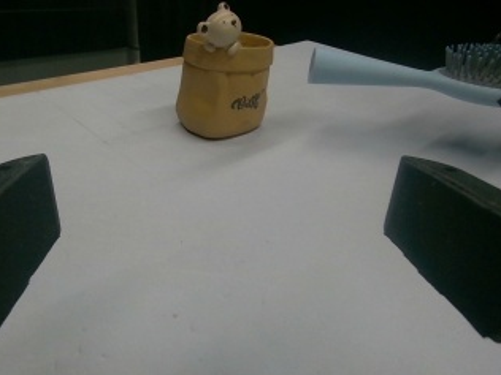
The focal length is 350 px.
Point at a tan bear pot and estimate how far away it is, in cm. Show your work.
Position in the image: (222, 100)
Edge pixels: (180, 80), (267, 90)
Size in the image = sqrt((267 - 180)^2 + (90 - 80)^2) = 88 px
Actual size ≈ 7.7 cm
Depth = focal length * actual size / size in the image = 350 * 7.7 / 88 = 30.6 cm
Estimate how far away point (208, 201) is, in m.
0.231
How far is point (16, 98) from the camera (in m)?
0.359
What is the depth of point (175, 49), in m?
1.896
